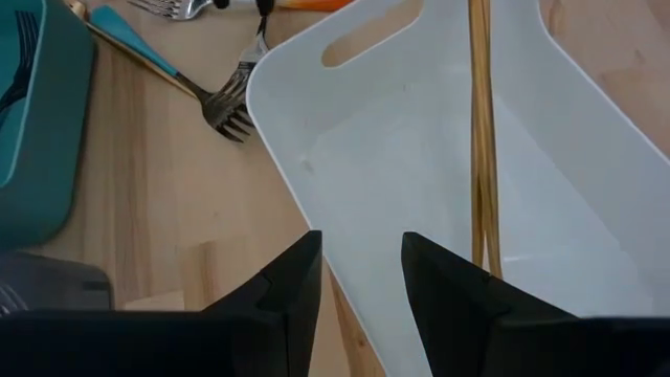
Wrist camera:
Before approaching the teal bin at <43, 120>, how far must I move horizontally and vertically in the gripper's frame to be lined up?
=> 19.5 cm to the left, 2.5 cm up.
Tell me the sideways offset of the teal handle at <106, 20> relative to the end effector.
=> 19.8 cm to the left.
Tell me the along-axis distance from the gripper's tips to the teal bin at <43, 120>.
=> About 11.6 cm.
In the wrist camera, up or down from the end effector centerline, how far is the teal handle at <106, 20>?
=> 9.3 cm up.
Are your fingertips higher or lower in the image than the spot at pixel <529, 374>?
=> Higher.
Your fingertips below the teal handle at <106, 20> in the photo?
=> Yes.
